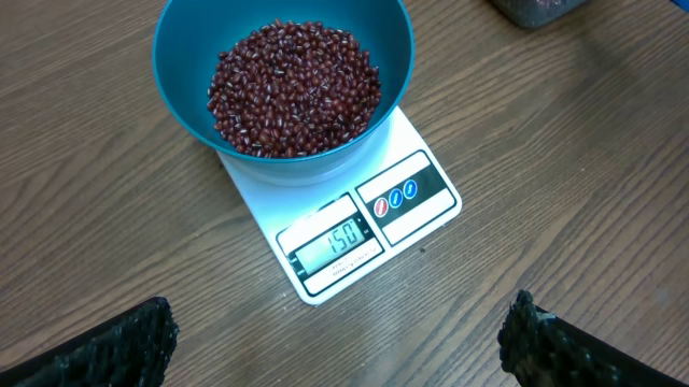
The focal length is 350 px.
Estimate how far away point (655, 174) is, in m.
0.319
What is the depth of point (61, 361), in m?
0.061
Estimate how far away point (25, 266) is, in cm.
27.7
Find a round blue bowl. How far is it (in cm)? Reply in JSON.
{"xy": [201, 25], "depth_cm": 25.5}
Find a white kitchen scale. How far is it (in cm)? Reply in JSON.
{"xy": [340, 218], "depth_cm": 27.7}
